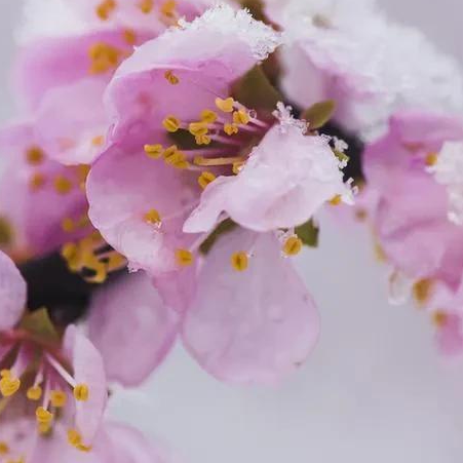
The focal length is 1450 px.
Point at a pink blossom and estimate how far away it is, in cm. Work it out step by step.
Position in the image: (209, 193)
Endpoints: (184, 27), (242, 382)
Size in pixels = √((242 - 184)² + (382 - 27)²) = 360 px
Physical size ≈ 2.4 cm
Distance from the camera = focal length × physical size / size in pixels = 1450 × 2.4 / 360 = 9.7 cm
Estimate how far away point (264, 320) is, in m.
0.10
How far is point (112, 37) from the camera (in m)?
0.10
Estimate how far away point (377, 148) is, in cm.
10.3
